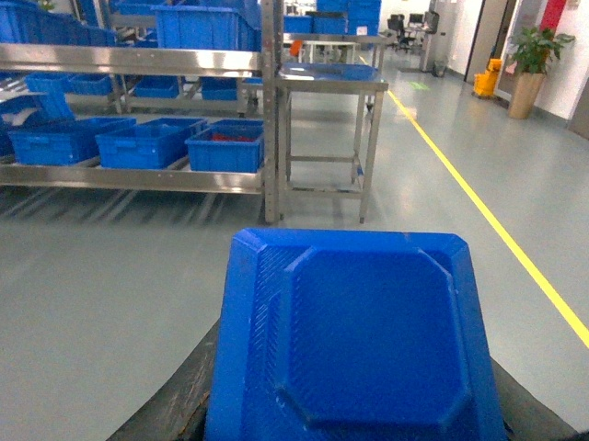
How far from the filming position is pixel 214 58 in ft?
5.04

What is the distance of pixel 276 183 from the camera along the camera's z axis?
2.07 m

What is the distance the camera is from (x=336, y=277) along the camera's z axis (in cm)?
6.5

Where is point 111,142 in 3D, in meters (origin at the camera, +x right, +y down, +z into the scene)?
(-0.935, -0.432, 1.817)

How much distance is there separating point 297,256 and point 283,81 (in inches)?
72.65

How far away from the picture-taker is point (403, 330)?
6.5cm

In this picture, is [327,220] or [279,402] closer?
[279,402]

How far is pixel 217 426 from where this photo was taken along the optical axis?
0.192 ft

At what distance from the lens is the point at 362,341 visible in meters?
0.07

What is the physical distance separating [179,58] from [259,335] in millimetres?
1723

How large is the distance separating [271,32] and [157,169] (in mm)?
842

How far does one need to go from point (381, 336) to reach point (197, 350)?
0.111ft

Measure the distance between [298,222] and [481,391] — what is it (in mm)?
2100

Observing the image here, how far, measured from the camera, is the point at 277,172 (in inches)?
79.68

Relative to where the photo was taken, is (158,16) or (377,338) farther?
(158,16)

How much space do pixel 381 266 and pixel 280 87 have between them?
1869 mm

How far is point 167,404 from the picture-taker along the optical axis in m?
0.06

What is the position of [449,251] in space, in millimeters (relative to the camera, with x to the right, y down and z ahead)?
(27, 4, 69)

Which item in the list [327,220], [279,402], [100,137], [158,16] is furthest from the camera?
[327,220]

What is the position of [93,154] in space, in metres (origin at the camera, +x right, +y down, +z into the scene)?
(-1.142, -0.416, 2.023)

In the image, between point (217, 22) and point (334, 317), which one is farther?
point (217, 22)

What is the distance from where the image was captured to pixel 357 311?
0.07m

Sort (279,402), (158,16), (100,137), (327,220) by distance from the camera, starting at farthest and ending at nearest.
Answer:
(327,220), (100,137), (158,16), (279,402)
